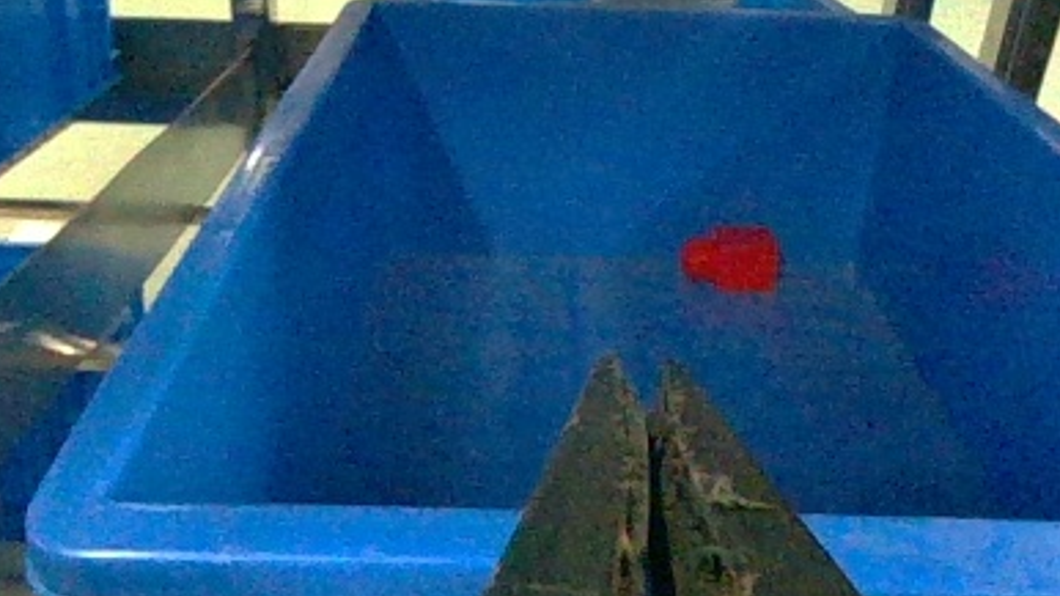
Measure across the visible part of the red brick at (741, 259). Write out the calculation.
True size ≈ 6.3 cm
Edges: (682, 259), (781, 259)
Apparent size = 781 - 682 = 99 px
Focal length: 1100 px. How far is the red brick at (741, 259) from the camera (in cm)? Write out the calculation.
Depth = focal length · true size / apparent size = 1100 · 6.3 / 99 = 70.0 cm
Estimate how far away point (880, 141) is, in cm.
70.8
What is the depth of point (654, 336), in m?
0.649
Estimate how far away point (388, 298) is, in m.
0.673
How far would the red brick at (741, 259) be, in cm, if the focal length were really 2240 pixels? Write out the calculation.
Depth = focal length · true size / apparent size = 2240 · 6.3 / 99 = 142.5 cm
